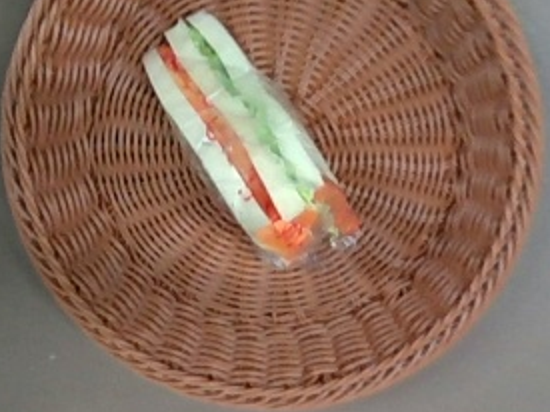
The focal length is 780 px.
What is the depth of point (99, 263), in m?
0.462
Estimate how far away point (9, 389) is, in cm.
51.6
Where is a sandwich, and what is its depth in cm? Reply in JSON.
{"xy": [243, 137], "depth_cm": 37.8}
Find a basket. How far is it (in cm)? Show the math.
Location: (439, 279)
Edges: (1, 137), (543, 137)
Span in pixels = 543 - 1 = 542 px
Real span ≈ 29.2 cm
Depth = focal length · real span / span in pixels = 780 · 29.2 / 542 = 42.0 cm
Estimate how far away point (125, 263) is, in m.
0.474
